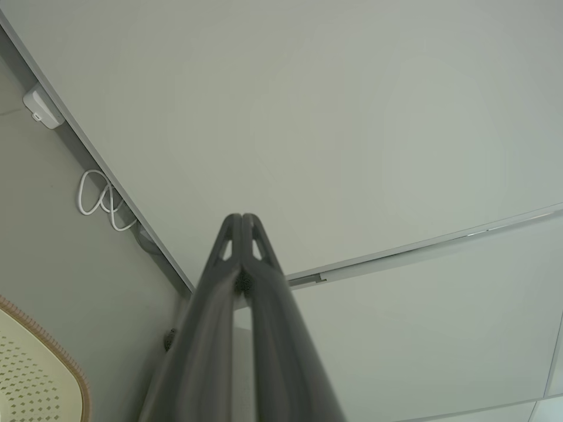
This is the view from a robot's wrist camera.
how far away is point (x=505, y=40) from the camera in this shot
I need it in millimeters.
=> Around 604 millimeters.
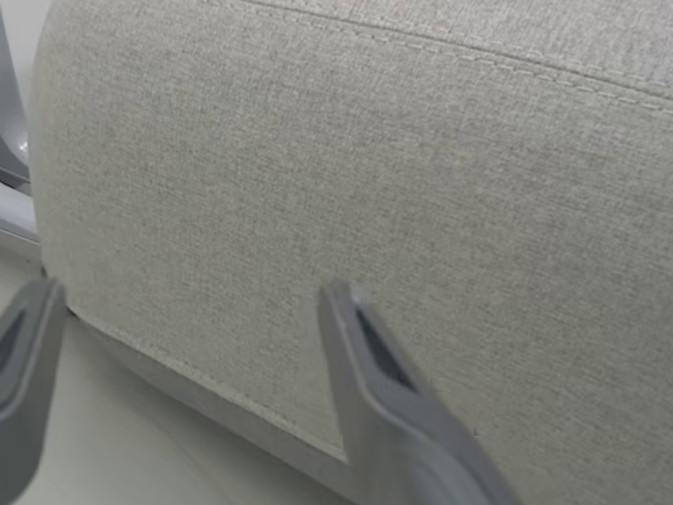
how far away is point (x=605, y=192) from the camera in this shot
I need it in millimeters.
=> Around 245 millimeters.
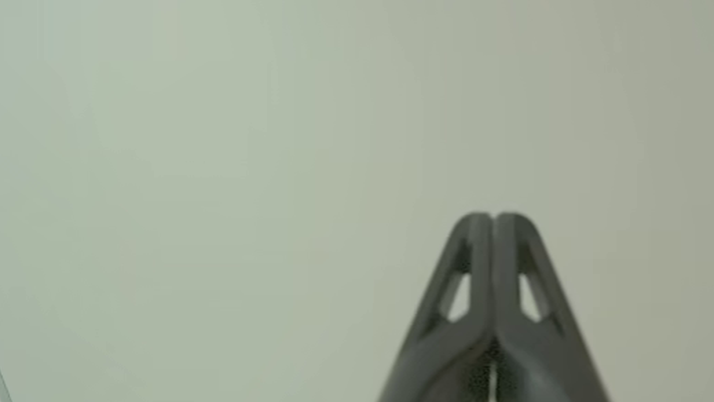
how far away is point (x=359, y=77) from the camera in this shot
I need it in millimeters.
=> Around 754 millimeters.
